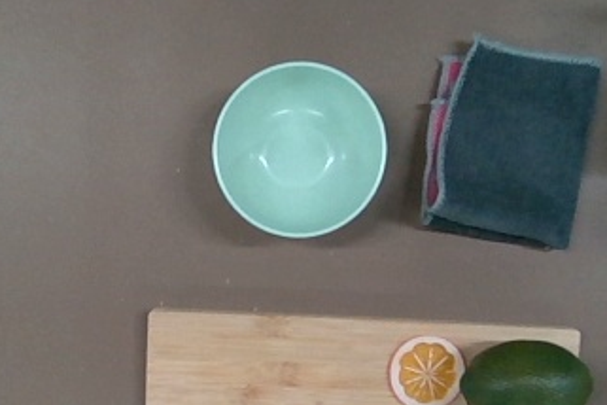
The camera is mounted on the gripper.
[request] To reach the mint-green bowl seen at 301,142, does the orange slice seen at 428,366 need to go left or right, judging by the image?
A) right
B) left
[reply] B)
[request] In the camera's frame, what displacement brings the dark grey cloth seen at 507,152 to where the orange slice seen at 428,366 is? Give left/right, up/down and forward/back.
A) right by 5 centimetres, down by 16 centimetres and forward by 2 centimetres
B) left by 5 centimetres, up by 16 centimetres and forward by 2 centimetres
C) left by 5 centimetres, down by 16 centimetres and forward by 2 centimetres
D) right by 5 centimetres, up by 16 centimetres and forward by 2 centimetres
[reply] C)
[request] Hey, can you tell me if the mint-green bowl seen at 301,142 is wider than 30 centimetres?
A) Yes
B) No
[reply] B)
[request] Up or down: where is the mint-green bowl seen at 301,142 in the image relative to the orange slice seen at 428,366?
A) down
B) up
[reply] B)
